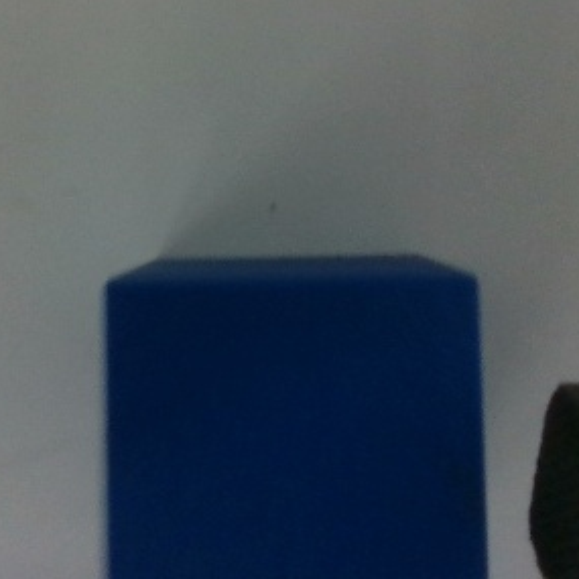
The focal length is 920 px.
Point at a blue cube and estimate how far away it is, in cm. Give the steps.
Pixel: (295, 389)
Edges: (108, 417), (480, 417)
Size in pixels = 480 − 108 = 372 px
Physical size ≈ 5.0 cm
Depth = focal length × physical size ÷ size in pixels = 920 × 5.0 ÷ 372 = 12.4 cm
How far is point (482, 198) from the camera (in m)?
0.167
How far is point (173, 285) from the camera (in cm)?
12.5
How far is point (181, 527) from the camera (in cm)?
12.3
